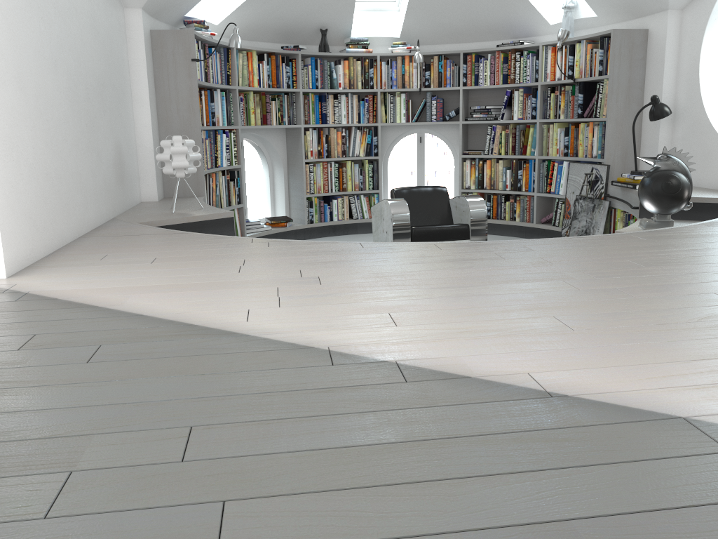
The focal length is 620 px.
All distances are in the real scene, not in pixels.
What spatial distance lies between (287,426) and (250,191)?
27.0 meters

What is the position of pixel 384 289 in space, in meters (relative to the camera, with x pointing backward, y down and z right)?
(-2.18, 0.14, 0.09)

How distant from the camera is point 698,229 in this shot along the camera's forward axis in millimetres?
3237

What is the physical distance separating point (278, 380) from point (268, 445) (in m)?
0.30

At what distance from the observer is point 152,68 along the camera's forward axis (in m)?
5.06

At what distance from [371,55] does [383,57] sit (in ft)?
0.74

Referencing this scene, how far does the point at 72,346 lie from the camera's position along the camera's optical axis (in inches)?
65.9

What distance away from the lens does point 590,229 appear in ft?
19.2

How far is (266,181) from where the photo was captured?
686 inches

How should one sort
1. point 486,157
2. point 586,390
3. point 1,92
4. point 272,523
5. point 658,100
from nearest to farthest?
point 272,523
point 586,390
point 1,92
point 658,100
point 486,157

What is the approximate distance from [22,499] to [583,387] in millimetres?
1087

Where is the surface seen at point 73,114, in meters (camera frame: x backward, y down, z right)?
(-3.41, -0.75, -1.57)

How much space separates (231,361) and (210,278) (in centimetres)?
92

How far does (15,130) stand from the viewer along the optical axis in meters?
2.63

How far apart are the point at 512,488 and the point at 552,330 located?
80cm

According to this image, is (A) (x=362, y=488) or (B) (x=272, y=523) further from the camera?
(A) (x=362, y=488)

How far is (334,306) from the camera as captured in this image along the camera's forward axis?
1.99 meters

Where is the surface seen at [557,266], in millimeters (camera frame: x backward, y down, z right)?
(-2476, 62, 792)

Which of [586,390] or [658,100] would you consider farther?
[658,100]

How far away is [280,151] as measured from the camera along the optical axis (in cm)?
708

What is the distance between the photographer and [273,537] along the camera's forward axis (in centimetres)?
88

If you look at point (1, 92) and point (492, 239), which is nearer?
point (1, 92)

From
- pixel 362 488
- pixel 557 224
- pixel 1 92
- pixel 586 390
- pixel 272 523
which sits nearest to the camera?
pixel 272 523
